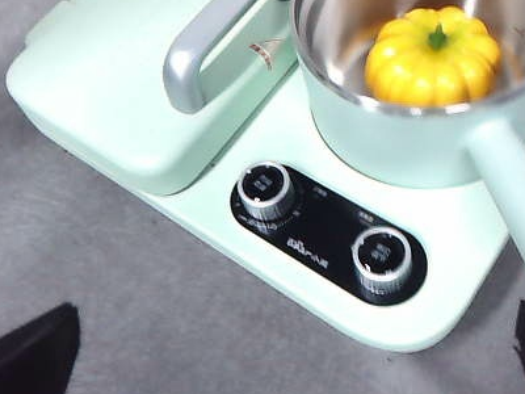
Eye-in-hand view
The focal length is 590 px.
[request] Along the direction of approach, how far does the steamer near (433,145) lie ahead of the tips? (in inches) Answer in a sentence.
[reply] To be level with the steamer near (433,145), the gripper must still advance 7.9 inches.
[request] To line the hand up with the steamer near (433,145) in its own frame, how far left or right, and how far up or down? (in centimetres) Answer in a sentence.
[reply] To center the steamer near (433,145) on the tool axis, the gripper moves 7.4 centimetres right and 2.6 centimetres down.
